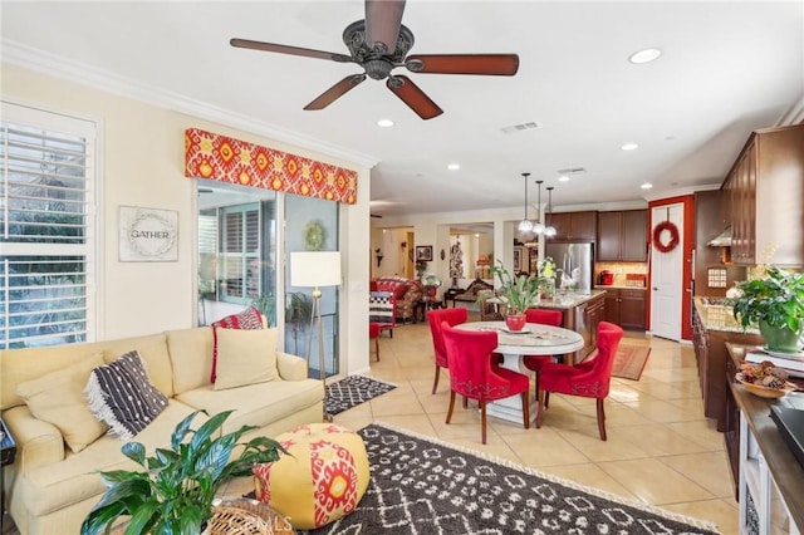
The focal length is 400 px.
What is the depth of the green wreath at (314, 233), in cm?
446.5
